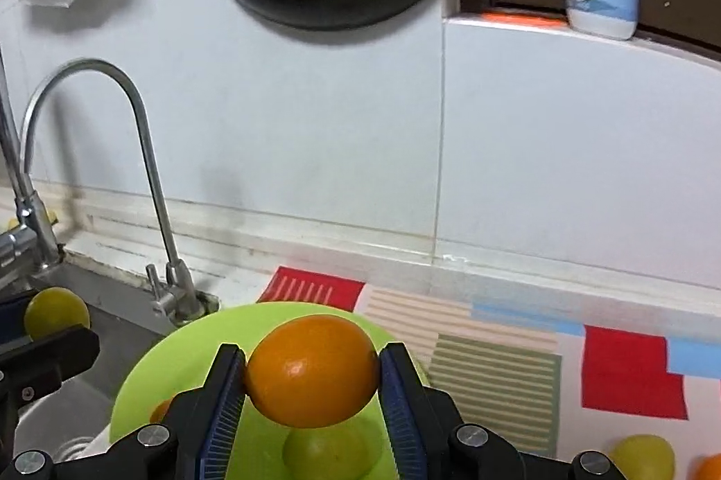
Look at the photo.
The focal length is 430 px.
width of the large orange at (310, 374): 4 cm
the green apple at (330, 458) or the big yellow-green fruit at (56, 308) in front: The big yellow-green fruit
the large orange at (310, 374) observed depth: 11 cm
